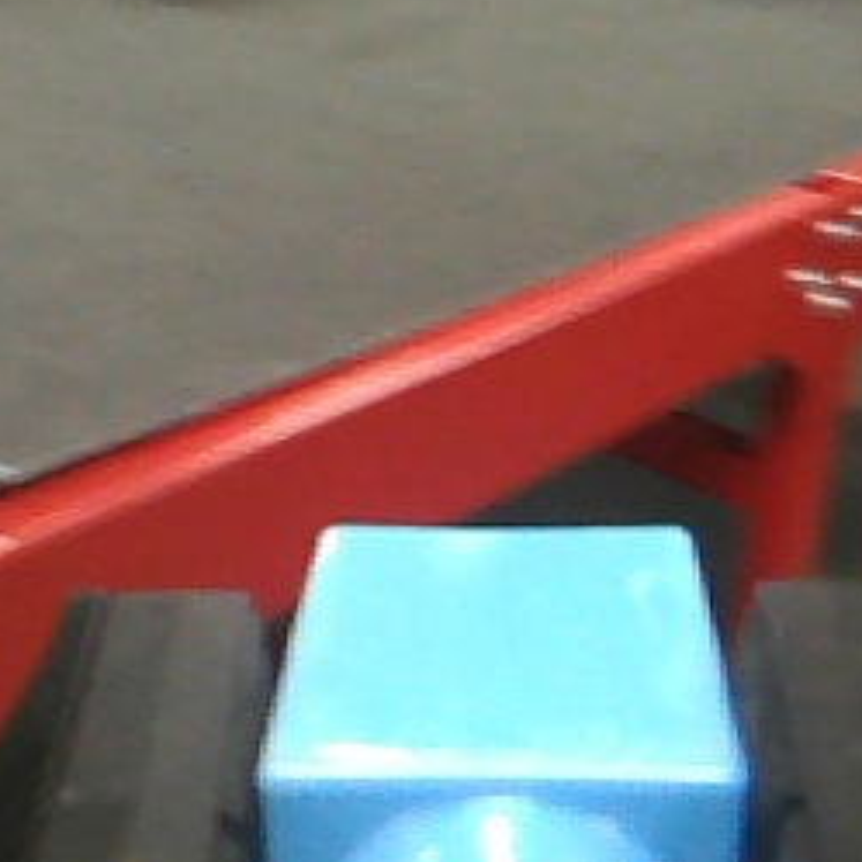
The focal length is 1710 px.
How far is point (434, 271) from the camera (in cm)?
95.0
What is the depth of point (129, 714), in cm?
10.1
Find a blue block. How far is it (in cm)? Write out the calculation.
Position in the image: (500, 780)
Endpoints: (268, 830), (742, 830)
Apparent size = 742 - 268 = 474 px
Actual size ~ 2.7 cm
Distance from the camera = focal length * actual size / apparent size = 1710 * 2.7 / 474 = 9.7 cm
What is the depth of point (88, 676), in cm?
10.4
